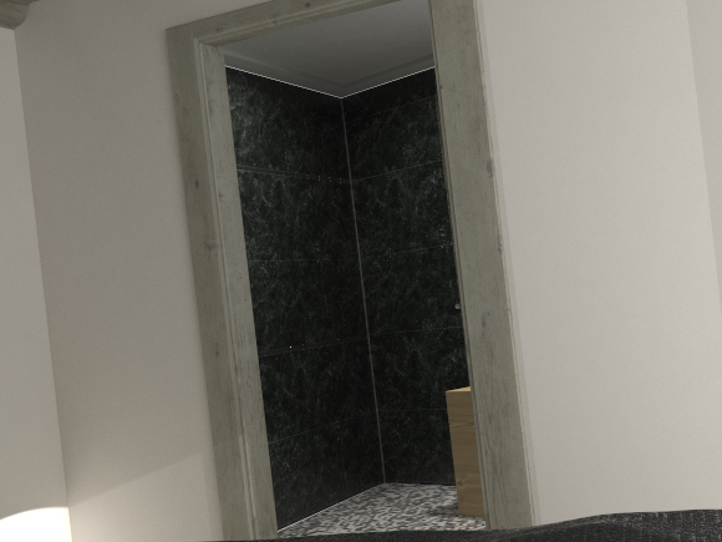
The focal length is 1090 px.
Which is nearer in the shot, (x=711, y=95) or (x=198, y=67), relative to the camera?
(x=711, y=95)

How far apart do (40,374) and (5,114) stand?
3.83 ft

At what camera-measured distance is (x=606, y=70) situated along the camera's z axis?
3.75m

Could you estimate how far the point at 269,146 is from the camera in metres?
7.23

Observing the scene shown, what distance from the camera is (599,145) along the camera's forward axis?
3.77 meters

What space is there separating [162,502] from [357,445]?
9.40 feet

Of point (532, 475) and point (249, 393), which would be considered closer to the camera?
point (532, 475)

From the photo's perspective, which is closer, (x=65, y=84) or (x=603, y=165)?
(x=603, y=165)

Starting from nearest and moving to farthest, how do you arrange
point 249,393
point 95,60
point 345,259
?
point 249,393
point 95,60
point 345,259

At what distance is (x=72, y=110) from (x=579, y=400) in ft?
8.93

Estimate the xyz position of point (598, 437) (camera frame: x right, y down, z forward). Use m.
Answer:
(0.83, 0.59, 3.79)

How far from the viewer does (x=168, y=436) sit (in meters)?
4.99

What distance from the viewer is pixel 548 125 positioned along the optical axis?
386cm

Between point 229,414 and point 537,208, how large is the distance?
165cm

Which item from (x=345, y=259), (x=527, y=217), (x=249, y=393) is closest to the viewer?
(x=527, y=217)

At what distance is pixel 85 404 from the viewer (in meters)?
5.29

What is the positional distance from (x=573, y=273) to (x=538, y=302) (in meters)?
0.17

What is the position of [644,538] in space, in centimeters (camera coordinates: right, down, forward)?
(50, 48, 189)

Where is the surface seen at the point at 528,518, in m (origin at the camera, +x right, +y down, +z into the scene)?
(0.59, 0.90, 3.91)

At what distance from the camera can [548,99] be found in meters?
3.85

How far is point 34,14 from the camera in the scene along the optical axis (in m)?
5.38

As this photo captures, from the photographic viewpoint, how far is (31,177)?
17.8ft

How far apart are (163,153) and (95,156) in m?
0.40
